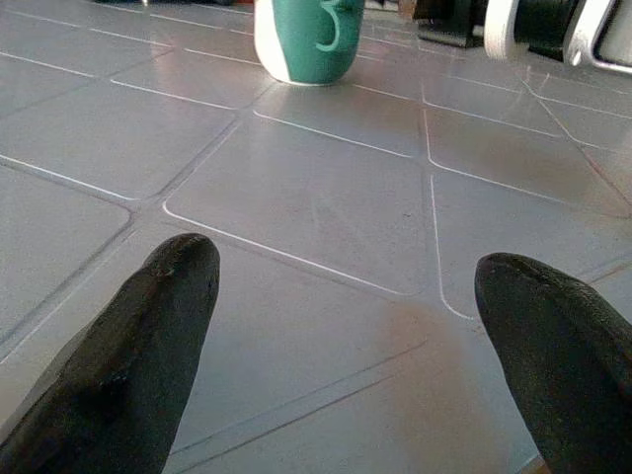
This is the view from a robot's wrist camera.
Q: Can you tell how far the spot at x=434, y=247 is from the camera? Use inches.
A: 6.2
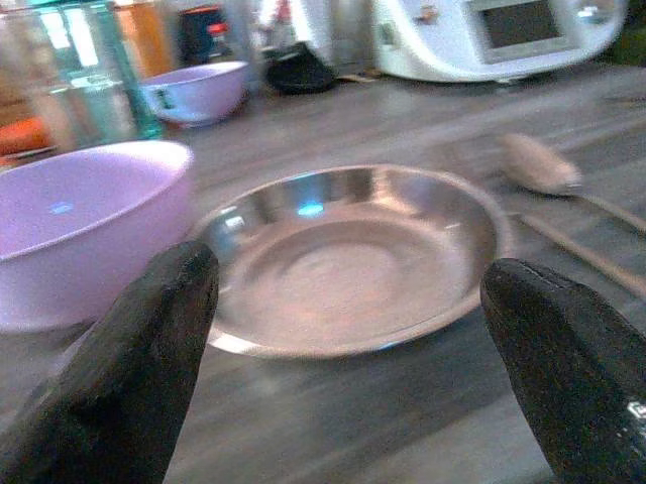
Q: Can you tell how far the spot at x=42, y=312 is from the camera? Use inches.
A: 6.9
